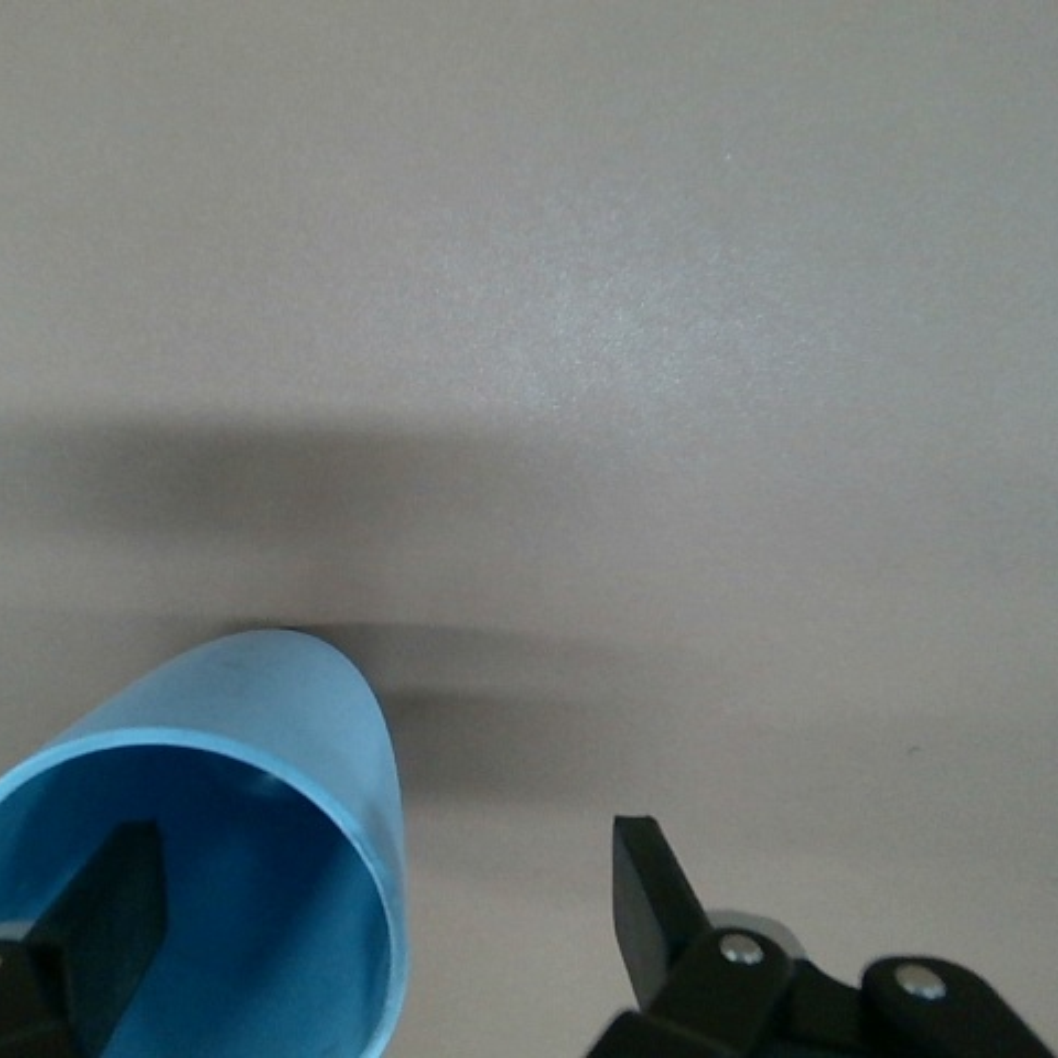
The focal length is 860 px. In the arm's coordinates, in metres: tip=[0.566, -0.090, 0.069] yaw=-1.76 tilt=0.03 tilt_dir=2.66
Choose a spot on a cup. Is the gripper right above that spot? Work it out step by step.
Cup: at (274, 750)
Spot straight below the gripper: (388, 842)
Offset right in the image ~ -0.015 m
Offset up in the image ~ 0.030 m
Image right, in the arm's axes = (cos(yaw), sin(yaw)) = (cos(-1.76), sin(-1.76)) = (-0.188, -0.982)
Image up, in the arm's axes = (-sin(yaw), cos(yaw)) = (0.982, -0.188)
Move = offset right * image right + offset up * image up = -0.015 * (-0.188, -0.982) + 0.030 * (0.982, -0.188) = (0.032, 0.009) m
Target = tip + move = (0.566, -0.090) + (0.032, 0.009) = (0.598, -0.081) m
Length of the move = sqrt(0.032**2 + 0.009**2) = 0.033 m
Lined up (within 0.02 m)? 0.033 >= 0.02, so no
